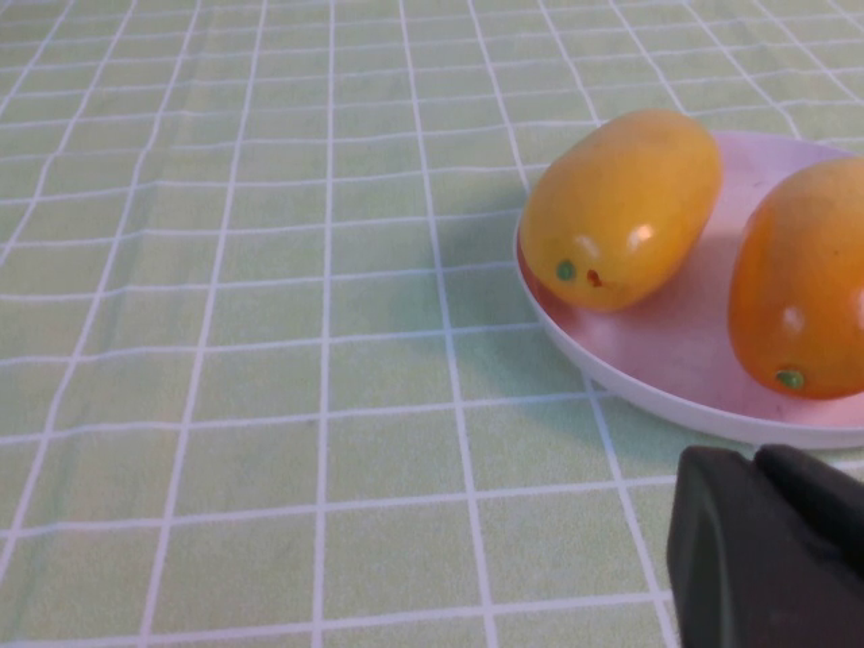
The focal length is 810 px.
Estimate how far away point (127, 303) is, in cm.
33.7
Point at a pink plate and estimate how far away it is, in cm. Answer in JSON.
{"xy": [675, 344], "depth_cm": 30.1}
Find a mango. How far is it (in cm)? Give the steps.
Position in the image: (621, 205)
Opposite edges: (555, 162), (689, 251)
Size in pixels = √((689 - 555)² + (251 - 162)²) = 161 px
True size ≈ 5.7 cm
Depth = focal length × true size / size in pixels = 810 × 5.7 / 161 = 28.7 cm
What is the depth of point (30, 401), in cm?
29.7
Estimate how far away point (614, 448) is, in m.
0.270
